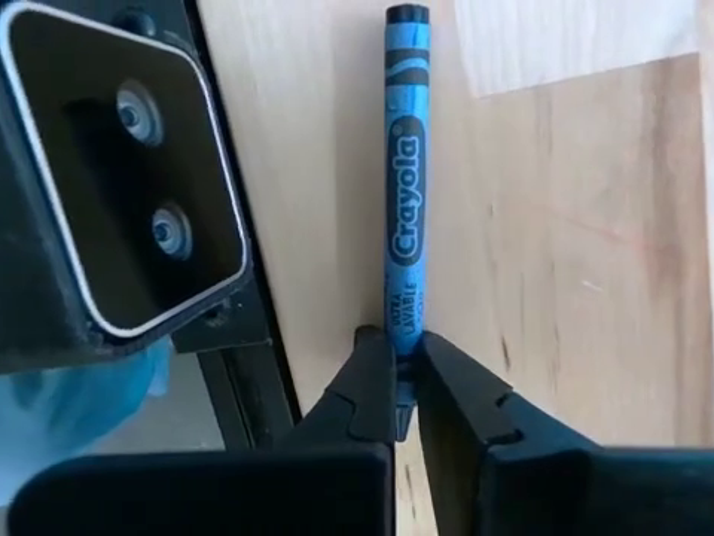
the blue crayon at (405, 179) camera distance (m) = 0.089
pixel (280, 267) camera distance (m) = 0.107
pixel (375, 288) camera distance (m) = 0.106
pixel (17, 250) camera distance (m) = 0.062
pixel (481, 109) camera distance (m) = 0.094
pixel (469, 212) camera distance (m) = 0.100
